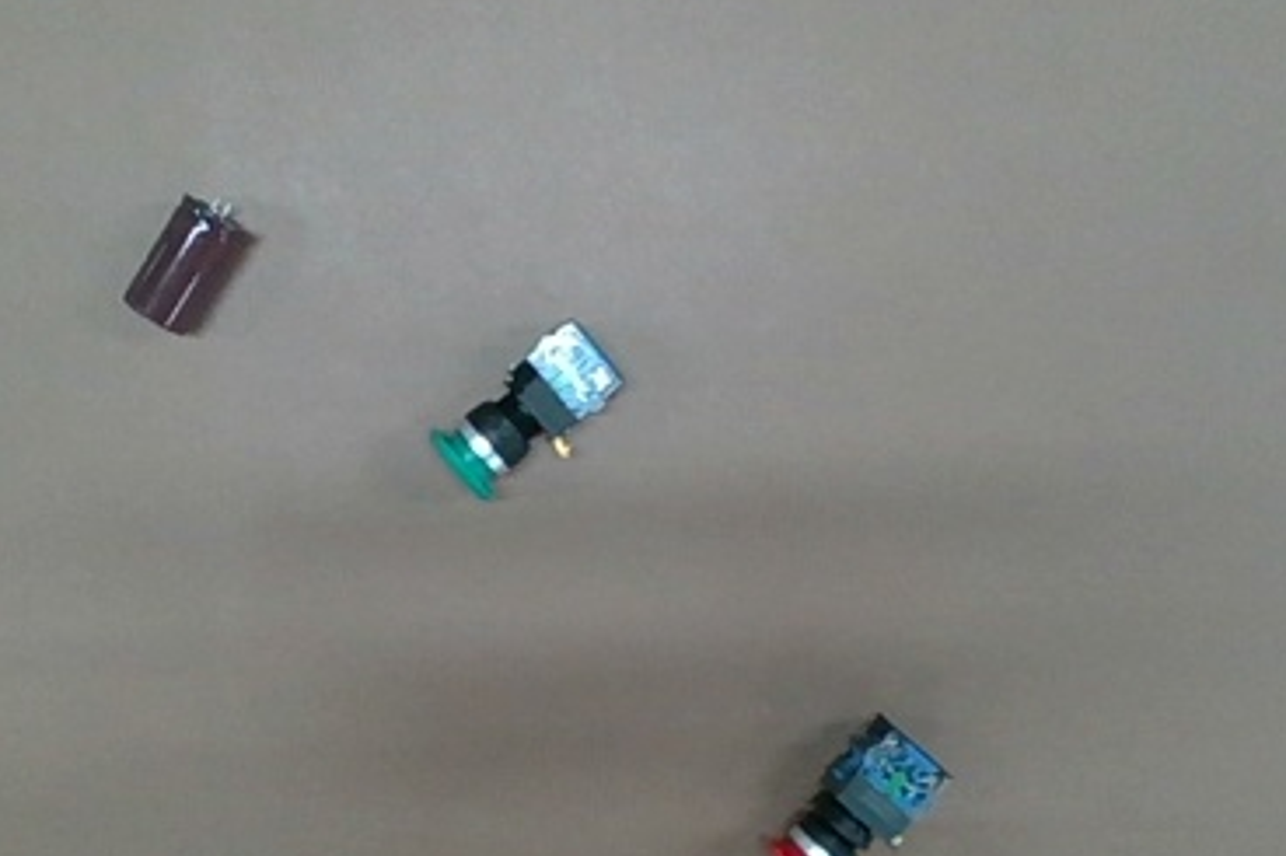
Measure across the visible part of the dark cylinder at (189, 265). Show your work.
Real span ≈ 5.5 cm
Opposite edges: (155, 320), (227, 204)
Span in the image = sqrt((227 - 155)^2 + (320 - 204)^2) = 137 px
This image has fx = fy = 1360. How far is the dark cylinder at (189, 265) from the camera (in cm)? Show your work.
Depth = focal length * real span / span in the image = 1360 * 5.5 / 137 = 54.6 cm
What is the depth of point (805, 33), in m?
0.557
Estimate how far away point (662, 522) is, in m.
0.580
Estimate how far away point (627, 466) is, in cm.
57.7
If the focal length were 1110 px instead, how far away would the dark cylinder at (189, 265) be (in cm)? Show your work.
Depth = focal length * real span / span in the image = 1110 * 5.5 / 137 = 44.6 cm
